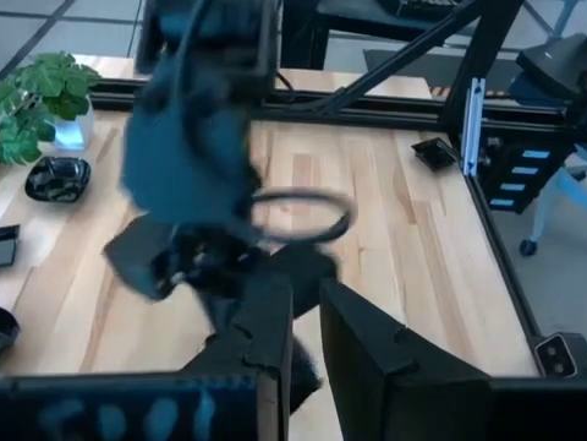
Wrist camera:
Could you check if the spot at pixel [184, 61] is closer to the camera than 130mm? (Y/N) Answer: N.
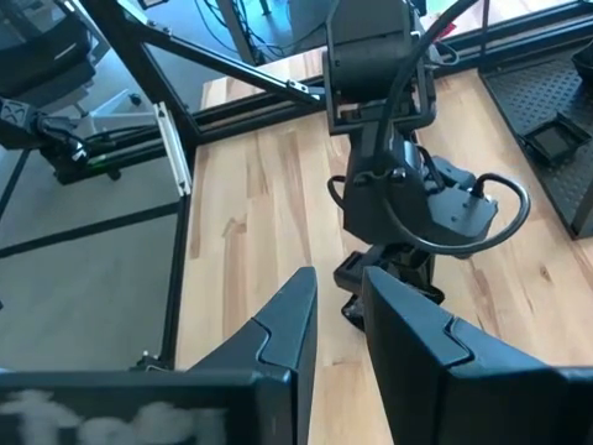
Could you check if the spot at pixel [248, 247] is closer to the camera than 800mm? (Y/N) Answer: Y.
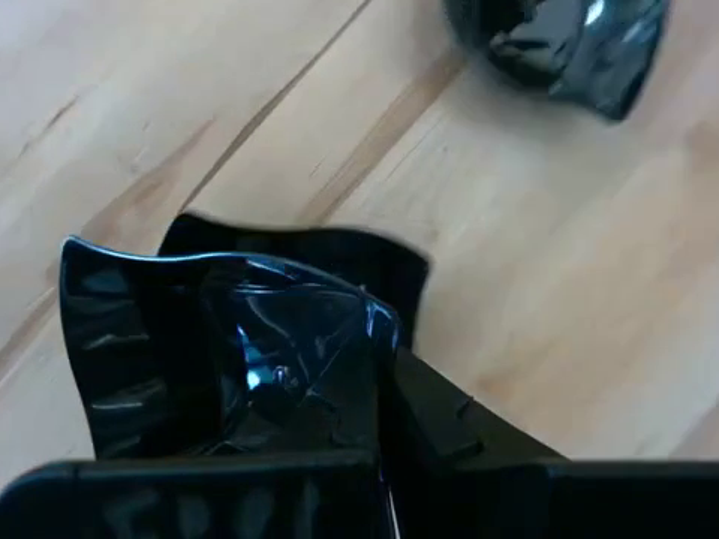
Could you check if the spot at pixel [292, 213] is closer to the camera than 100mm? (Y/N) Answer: N.
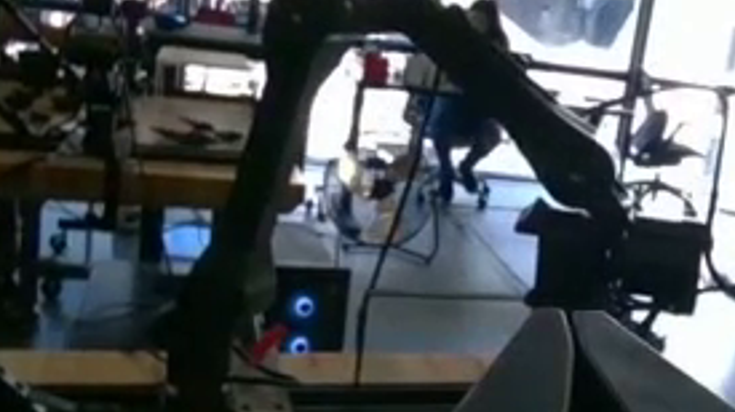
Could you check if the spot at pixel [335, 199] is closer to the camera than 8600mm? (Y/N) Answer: Y.
